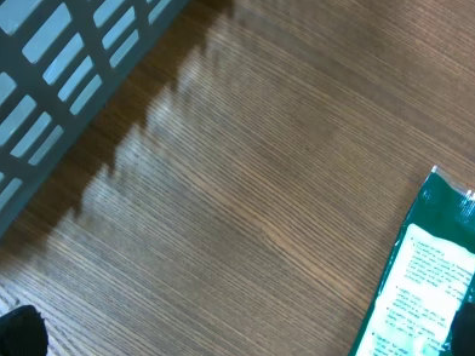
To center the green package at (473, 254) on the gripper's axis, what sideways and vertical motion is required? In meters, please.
Go 0.150 meters to the right and 0.085 meters down.

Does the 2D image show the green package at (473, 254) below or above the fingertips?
In the 2D image, the green package at (473, 254) is above the fingertips.

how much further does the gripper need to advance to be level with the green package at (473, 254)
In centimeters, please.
14.7 centimeters or so.

